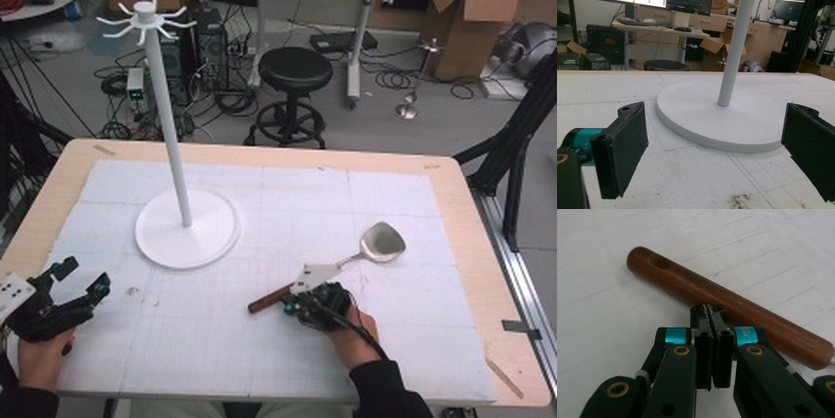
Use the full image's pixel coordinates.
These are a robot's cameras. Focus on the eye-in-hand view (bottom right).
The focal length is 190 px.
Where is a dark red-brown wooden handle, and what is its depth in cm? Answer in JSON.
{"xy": [728, 307], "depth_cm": 11.7}
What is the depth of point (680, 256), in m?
0.168
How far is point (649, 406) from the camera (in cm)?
4.8
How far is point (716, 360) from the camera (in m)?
0.083
